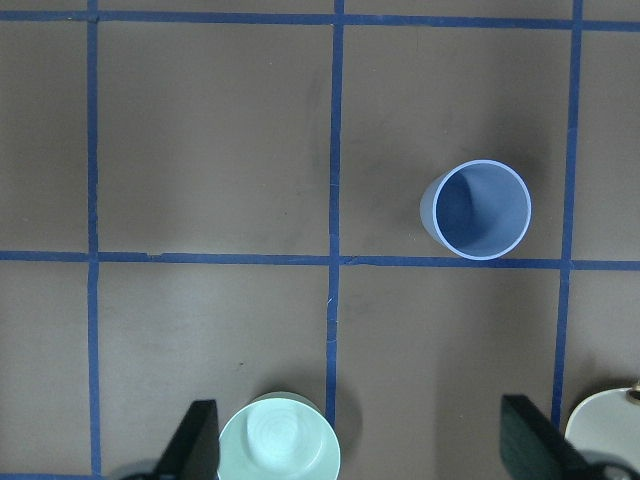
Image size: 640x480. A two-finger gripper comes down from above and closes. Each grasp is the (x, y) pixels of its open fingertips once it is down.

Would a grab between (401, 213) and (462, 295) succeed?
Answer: No

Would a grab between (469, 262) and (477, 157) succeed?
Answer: Yes

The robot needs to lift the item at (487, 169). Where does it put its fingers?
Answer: [[467, 262], [472, 157]]

